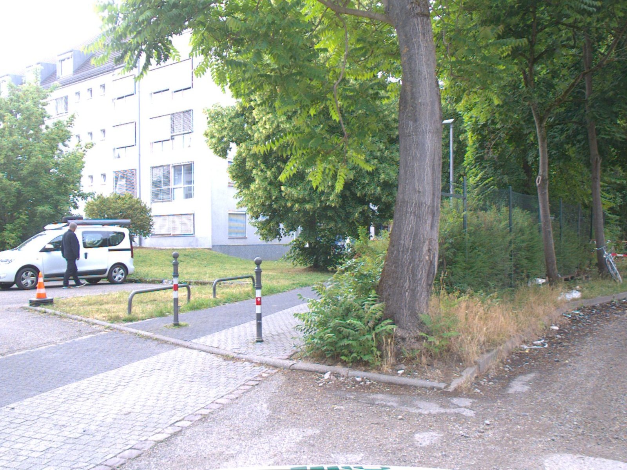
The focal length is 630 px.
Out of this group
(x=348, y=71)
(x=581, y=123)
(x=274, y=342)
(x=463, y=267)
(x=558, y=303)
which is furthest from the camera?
(x=581, y=123)

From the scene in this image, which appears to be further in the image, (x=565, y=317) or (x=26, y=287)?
(x=26, y=287)

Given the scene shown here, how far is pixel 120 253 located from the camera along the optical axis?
64.9 ft

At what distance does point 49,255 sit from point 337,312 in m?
13.7

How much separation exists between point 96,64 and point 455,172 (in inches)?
604

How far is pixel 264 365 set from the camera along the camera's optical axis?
6.99 meters

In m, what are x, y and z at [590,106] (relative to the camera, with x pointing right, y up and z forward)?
(6.68, 2.95, 15.30)

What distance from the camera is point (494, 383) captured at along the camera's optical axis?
6063mm

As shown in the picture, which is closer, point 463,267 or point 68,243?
point 463,267

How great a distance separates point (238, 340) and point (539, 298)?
5162mm

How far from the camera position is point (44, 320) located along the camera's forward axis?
34.9ft

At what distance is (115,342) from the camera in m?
8.47

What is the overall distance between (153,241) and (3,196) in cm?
1548

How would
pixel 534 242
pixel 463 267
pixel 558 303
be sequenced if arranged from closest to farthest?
pixel 463 267
pixel 558 303
pixel 534 242

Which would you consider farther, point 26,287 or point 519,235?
point 26,287

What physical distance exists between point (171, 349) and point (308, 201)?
46.9 feet

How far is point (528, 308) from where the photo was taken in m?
9.39

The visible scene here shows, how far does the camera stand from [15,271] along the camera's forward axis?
57.0 feet

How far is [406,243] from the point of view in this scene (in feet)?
22.4

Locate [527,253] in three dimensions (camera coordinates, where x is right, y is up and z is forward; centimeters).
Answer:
(445, -37, 1321)

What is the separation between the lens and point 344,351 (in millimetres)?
6670

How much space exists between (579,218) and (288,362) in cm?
1552

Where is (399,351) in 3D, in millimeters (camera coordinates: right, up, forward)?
(899, -1159, 6630)
